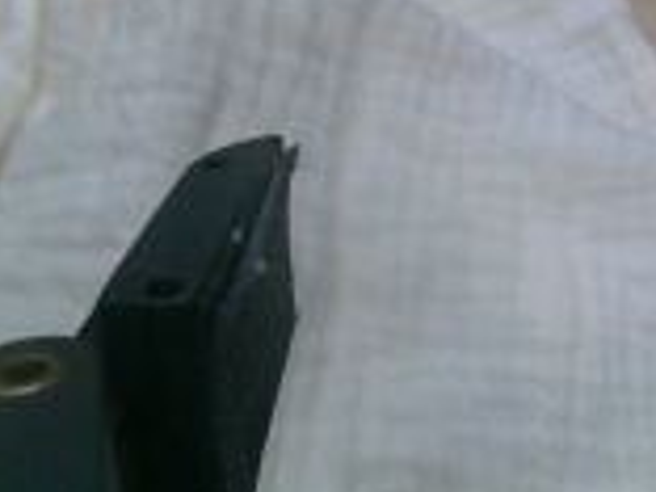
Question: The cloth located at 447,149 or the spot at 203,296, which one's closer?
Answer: The spot at 203,296 is nearer.

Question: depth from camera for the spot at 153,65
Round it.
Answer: 0.19 metres.

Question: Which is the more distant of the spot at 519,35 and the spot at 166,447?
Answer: The spot at 519,35 is further.

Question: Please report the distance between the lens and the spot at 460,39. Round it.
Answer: It's 0.22 metres away.

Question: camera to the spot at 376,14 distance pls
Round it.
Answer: It's 0.21 metres away.

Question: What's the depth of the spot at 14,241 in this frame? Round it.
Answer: Looks like 0.18 metres.

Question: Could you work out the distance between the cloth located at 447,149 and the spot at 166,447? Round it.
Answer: The distance is about 0.15 metres.

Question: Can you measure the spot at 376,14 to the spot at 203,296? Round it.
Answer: Best guess: 0.15 metres.

